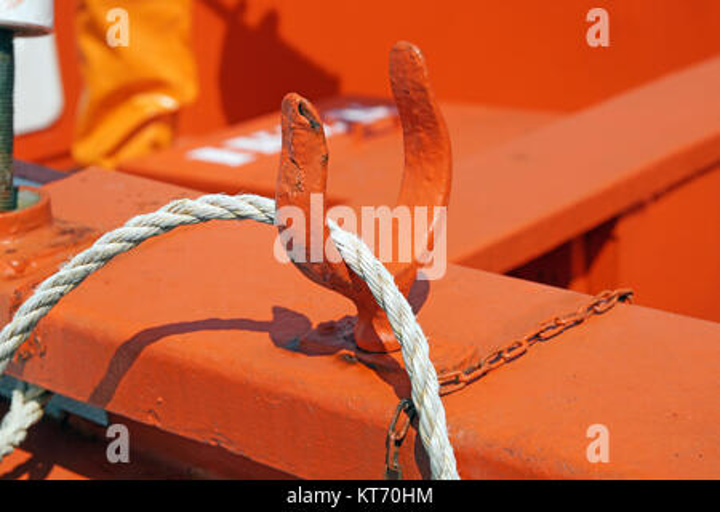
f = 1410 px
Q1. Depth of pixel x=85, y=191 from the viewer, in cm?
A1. 91.0

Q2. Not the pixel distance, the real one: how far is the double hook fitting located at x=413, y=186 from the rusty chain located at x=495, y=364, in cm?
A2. 9.3

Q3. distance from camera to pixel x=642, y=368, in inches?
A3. 25.8

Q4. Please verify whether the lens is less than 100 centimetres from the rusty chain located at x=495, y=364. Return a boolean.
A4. True

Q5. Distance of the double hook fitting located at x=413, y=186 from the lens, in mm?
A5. 672

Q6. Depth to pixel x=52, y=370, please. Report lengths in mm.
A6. 736

